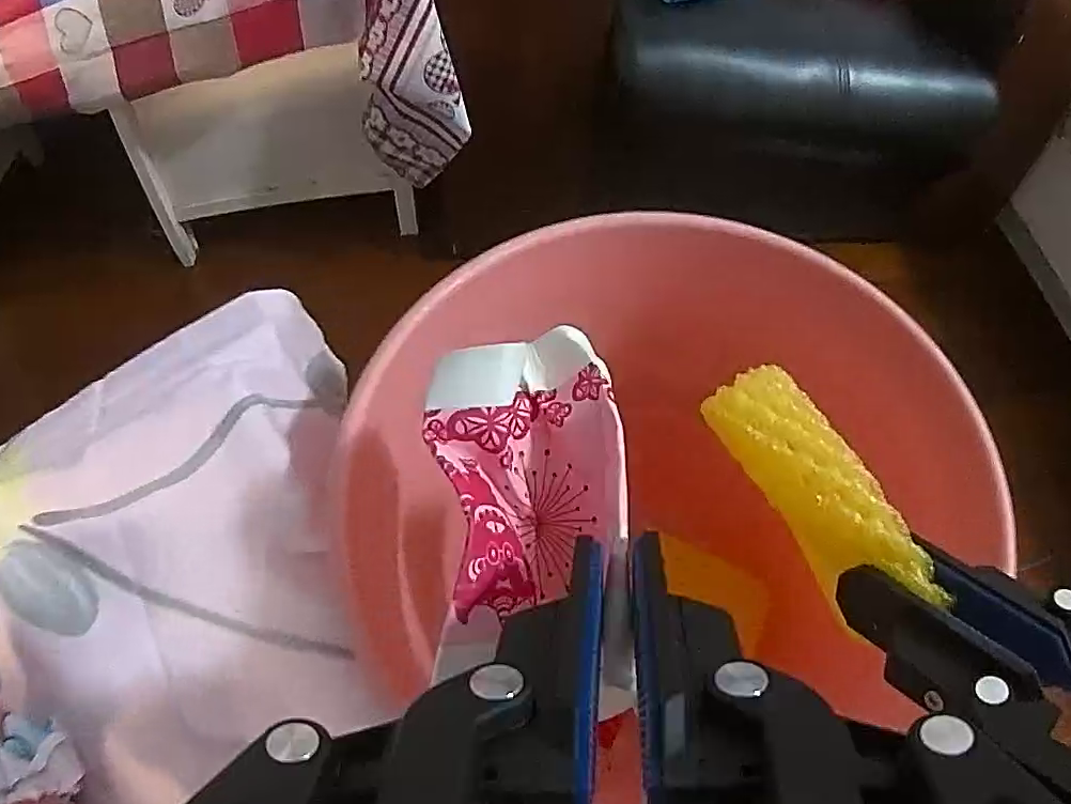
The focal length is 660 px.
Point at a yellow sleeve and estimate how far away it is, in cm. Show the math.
Location: (811, 477)
Edges: (787, 528), (871, 471)
Apparent span = √((871 − 787)² + (528 − 471)²) = 102 px
Real span ≈ 2.4 cm
Depth = focal length × real span / apparent span = 660 × 2.4 / 102 = 15.5 cm
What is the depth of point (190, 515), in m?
0.19
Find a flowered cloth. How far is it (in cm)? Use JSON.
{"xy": [121, 521], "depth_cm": 18.4}
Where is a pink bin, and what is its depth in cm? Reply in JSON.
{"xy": [957, 414], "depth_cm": 22.2}
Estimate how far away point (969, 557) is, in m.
0.20
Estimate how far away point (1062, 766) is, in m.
0.06
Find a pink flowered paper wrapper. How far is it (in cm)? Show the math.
Location: (522, 477)
Edges: (459, 505), (627, 496)
Apparent span = √((627 − 459)² + (505 − 496)²) = 168 px
Real span ≈ 3.4 cm
Depth = focal length × real span / apparent span = 660 × 3.4 / 168 = 13.4 cm
